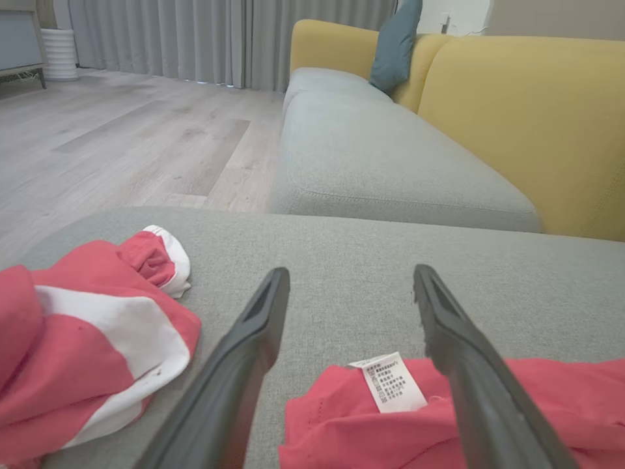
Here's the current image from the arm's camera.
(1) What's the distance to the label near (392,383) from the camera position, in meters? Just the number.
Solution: 0.17
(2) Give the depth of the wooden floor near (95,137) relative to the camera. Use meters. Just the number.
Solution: 1.66
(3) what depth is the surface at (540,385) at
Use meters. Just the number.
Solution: 0.18
